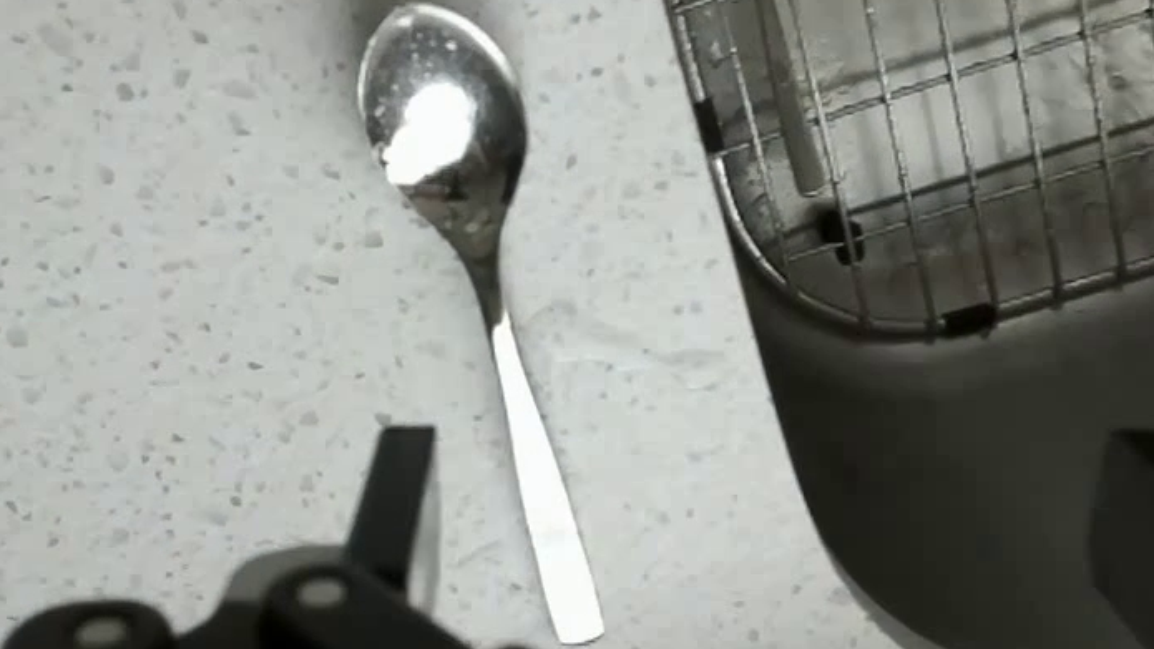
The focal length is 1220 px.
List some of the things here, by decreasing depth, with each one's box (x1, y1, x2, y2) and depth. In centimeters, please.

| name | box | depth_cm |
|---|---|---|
| black plastic object | [817, 209, 867, 266] | 50.0 |
| silver spoon | [357, 3, 604, 644] | 24.3 |

